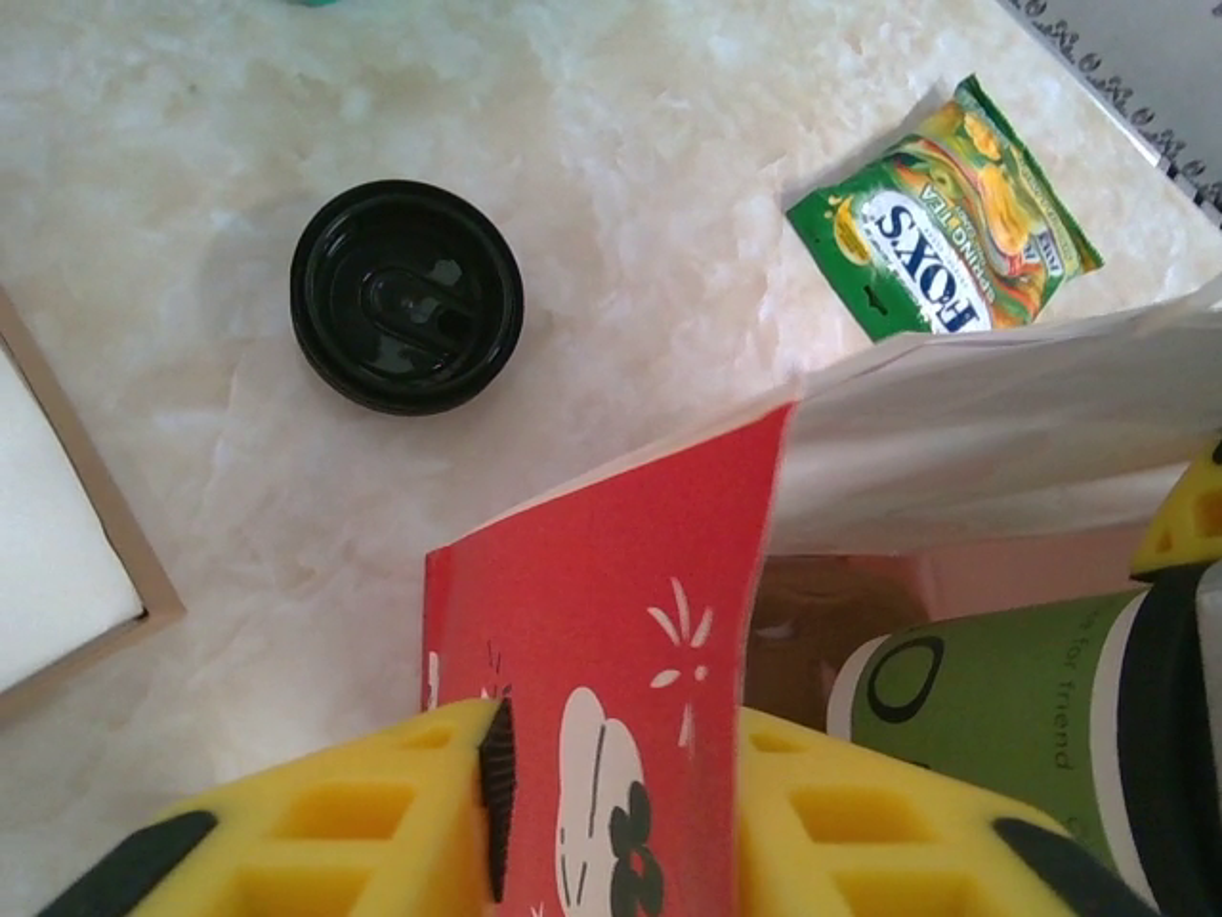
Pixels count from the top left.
- Which appears later when sweeping across the photo from left to right, the green packet @ (x=948, y=237) or the lid @ (x=405, y=276)?
= the green packet
- To shift a digital zoom from framing the lid @ (x=405, y=276) to framing the green packet @ (x=948, y=237), which horizontal direction must the view pan in the image, left or right?
= right
